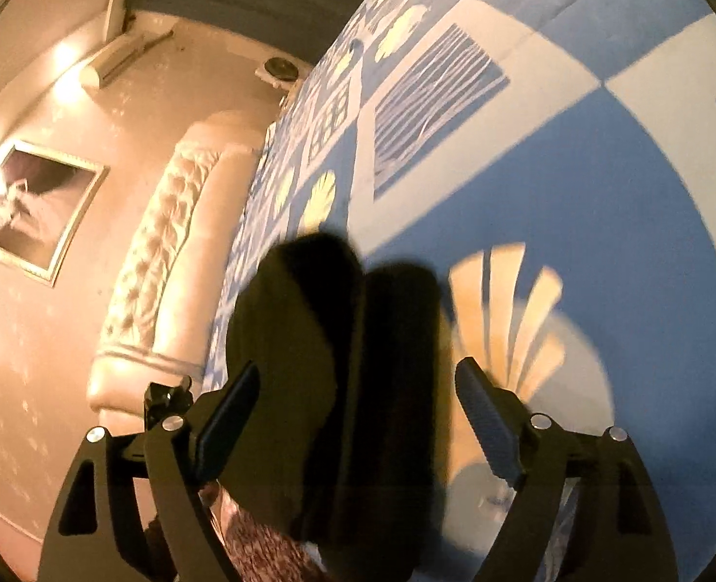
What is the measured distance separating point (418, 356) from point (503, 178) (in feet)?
0.321

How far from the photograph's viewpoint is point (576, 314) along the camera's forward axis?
0.279ft

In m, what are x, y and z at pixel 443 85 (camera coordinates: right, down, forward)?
(0.069, -0.164, 0.191)

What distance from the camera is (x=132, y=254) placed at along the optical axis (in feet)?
3.805

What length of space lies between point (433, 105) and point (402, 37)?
0.790ft

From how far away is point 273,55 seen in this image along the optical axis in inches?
84.60

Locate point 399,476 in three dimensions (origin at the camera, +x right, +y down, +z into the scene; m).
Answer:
(0.019, 0.087, 0.119)

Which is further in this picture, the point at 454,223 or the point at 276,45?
the point at 276,45

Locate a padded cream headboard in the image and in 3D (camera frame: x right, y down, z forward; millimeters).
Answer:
[163, 280], at (-892, -42, 1158)

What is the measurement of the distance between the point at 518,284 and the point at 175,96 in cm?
270.6

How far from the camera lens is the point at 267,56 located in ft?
7.082

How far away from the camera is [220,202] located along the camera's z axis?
1375 mm

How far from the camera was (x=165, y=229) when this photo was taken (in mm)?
1254

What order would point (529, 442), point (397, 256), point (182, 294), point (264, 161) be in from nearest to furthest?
1. point (529, 442)
2. point (397, 256)
3. point (182, 294)
4. point (264, 161)

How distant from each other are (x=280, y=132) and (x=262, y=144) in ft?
0.961

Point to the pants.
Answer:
(328,396)

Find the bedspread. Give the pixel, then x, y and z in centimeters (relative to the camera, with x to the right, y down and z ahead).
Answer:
[601, 222], at (9.0, -2.4, 8.0)

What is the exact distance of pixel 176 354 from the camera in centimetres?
104.8

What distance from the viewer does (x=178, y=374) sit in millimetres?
1024

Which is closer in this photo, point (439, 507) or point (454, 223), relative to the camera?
point (439, 507)
